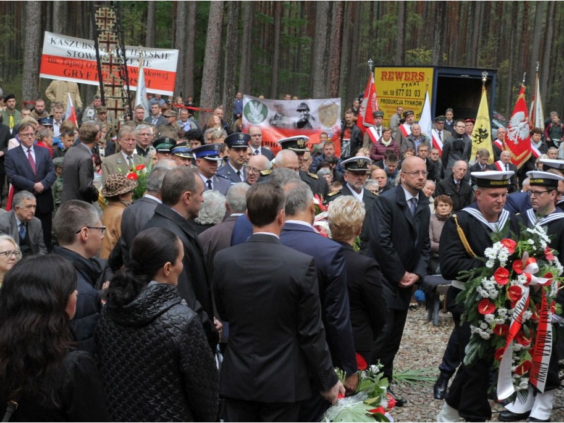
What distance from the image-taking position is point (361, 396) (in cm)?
425

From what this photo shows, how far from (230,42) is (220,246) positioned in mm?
19521

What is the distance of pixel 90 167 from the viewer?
840 centimetres

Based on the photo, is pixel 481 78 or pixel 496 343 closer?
pixel 496 343

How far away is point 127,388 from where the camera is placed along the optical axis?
309cm

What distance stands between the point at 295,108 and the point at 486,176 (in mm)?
10602

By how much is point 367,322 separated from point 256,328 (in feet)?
3.67

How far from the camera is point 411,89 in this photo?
1939 cm

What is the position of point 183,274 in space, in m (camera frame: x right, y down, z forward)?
(-0.58, 0.37, 4.22)

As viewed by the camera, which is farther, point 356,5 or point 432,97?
point 356,5

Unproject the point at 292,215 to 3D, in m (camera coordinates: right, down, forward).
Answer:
(0.06, 0.02, 4.20)

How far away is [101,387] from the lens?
2716mm

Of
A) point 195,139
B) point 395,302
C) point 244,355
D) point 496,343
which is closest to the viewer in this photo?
point 244,355

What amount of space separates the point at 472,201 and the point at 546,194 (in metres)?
6.51

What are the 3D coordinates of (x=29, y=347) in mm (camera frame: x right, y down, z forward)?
(-917, 495, 2595)

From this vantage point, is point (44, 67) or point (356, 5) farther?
point (356, 5)

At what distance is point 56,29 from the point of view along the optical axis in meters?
25.6

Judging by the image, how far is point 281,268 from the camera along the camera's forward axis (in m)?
3.65

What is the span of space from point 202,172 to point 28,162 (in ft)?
12.0

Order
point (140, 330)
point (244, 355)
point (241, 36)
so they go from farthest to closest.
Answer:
point (241, 36) → point (244, 355) → point (140, 330)

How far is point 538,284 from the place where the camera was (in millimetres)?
5220

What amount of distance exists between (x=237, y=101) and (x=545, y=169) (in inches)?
635

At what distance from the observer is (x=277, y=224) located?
12.5ft
